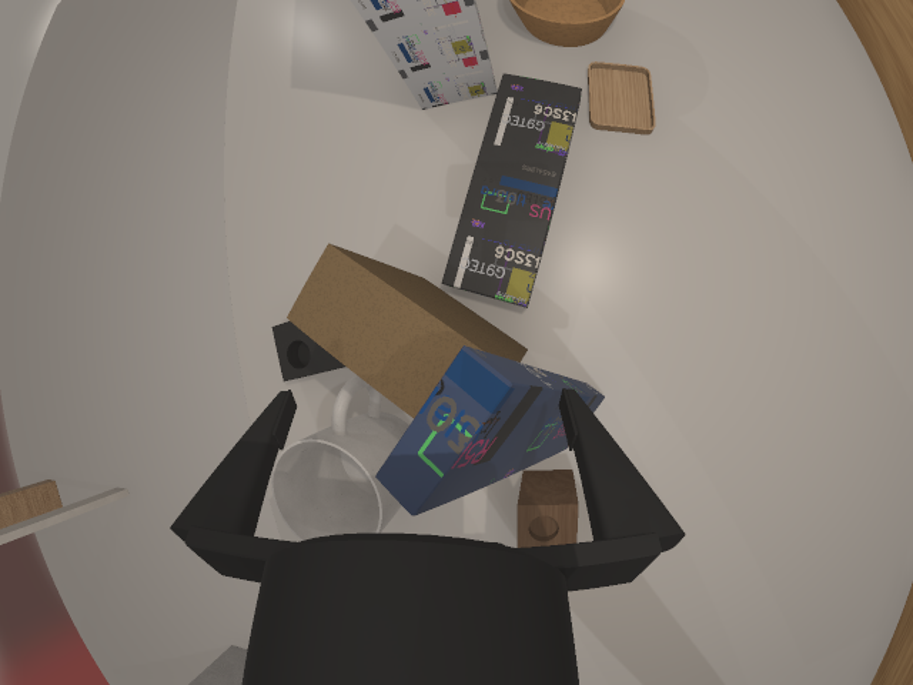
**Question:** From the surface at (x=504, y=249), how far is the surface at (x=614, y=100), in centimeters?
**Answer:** 17.3

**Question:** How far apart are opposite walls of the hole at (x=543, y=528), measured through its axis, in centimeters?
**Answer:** 2.1

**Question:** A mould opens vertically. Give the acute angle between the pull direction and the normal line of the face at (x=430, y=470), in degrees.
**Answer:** 19

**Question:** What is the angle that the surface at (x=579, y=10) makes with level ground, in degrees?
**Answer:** 0

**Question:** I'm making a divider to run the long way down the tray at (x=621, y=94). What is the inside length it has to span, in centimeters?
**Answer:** 6.4

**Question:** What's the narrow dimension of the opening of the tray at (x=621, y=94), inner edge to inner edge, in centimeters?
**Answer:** 5.3

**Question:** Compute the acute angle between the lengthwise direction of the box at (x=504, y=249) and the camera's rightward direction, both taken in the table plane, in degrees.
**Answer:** 74

